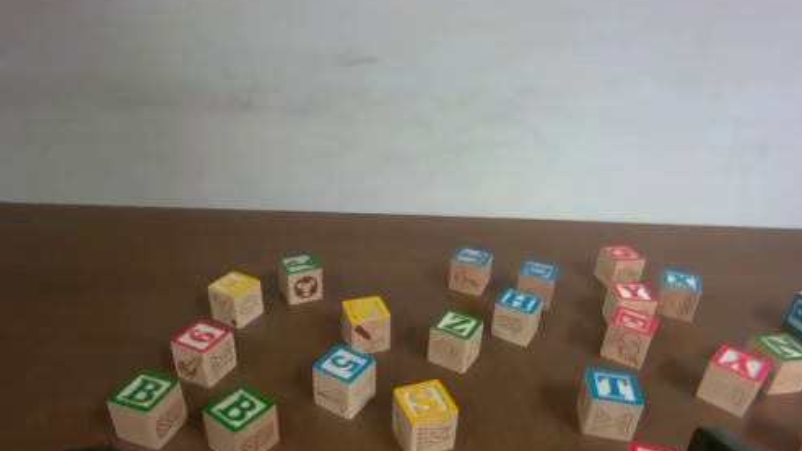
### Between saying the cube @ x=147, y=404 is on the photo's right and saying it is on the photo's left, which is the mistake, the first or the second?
the first

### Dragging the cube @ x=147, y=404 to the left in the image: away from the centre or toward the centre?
away from the centre

